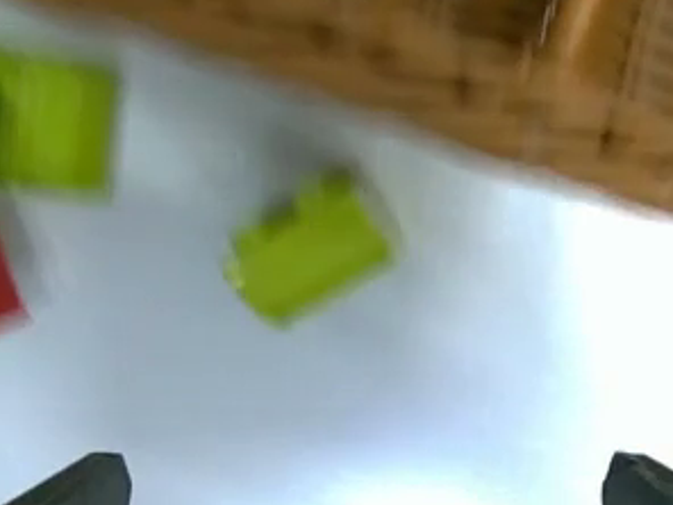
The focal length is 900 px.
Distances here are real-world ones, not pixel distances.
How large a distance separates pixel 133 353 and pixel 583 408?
118 millimetres

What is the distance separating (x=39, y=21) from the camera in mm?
228

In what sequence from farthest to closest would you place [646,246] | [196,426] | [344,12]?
1. [196,426]
2. [646,246]
3. [344,12]

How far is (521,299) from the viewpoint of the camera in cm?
22.3

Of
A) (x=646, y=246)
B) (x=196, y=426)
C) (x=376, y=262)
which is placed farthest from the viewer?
(x=196, y=426)

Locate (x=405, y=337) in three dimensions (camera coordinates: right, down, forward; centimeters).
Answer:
(1.8, 2.2, 22.8)

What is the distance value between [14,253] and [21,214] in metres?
0.01

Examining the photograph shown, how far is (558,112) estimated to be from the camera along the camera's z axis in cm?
15.8

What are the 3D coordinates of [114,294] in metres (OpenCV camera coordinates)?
(-0.058, 0.011, 0.236)

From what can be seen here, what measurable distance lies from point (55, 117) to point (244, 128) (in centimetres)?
4.4

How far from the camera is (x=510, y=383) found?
0.23m

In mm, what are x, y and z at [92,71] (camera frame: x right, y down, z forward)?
(-57, -42, 218)

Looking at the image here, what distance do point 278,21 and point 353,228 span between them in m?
0.04

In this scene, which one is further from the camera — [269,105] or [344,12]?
[269,105]

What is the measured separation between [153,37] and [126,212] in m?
0.07

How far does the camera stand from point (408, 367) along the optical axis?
0.751 ft

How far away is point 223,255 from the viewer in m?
0.23

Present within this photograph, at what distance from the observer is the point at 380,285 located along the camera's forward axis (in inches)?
8.94

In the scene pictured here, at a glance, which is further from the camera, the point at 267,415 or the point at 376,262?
the point at 267,415

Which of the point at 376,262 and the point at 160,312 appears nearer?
the point at 376,262

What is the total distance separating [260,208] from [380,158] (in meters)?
0.03

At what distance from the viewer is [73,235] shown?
235mm

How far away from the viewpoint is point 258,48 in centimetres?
16.3
